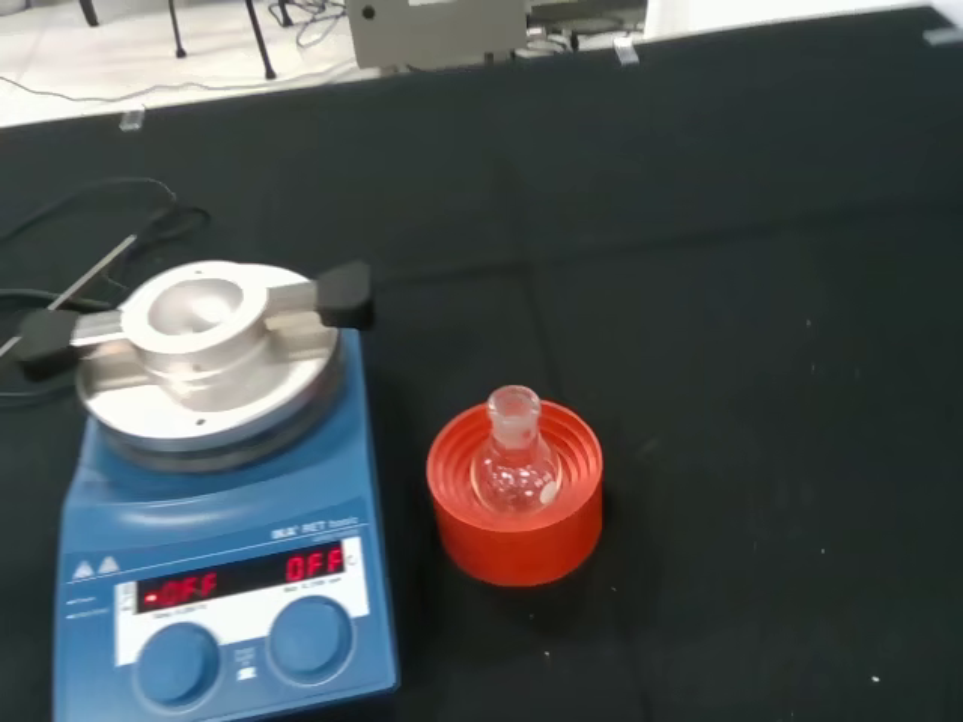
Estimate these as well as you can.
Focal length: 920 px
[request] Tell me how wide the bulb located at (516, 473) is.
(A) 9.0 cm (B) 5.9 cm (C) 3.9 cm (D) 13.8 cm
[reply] (C)
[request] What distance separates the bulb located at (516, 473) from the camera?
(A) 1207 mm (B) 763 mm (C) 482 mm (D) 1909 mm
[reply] (C)
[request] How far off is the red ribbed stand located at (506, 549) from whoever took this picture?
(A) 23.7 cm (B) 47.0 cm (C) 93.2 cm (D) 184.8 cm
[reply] (B)
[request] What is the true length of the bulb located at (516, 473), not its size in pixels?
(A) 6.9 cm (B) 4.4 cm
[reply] (A)
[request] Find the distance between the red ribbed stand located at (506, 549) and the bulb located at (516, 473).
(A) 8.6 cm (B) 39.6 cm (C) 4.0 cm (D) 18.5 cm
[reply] (C)
